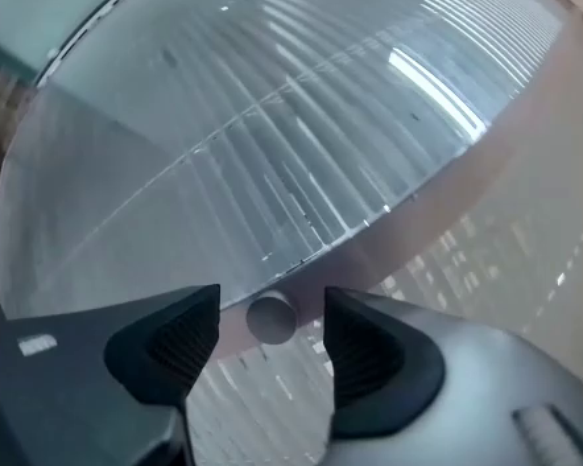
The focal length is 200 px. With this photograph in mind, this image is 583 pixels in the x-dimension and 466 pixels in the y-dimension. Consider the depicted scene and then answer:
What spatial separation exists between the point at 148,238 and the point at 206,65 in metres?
0.24

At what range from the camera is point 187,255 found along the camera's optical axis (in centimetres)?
17.3

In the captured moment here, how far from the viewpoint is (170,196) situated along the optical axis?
18.4 cm

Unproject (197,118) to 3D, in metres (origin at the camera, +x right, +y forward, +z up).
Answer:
(-0.108, 0.188, 0.129)

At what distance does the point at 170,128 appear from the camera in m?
0.19

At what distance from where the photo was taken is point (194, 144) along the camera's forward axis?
0.18 m

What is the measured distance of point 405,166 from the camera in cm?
13.9

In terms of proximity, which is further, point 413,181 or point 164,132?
point 164,132

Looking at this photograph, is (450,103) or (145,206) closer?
(450,103)

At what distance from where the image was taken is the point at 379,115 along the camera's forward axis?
15.1 cm

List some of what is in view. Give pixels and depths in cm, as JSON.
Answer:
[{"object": "knob", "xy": [272, 320], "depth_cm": 12.9}]

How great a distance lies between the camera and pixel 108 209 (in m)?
0.20

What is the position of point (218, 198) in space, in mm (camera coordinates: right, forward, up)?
(-67, 173, 30)

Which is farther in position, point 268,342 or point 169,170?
point 169,170

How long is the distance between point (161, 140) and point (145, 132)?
0.04 metres

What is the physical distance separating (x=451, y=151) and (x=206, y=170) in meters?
0.22

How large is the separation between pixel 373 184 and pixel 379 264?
60 millimetres

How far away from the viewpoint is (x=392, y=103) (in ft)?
0.49
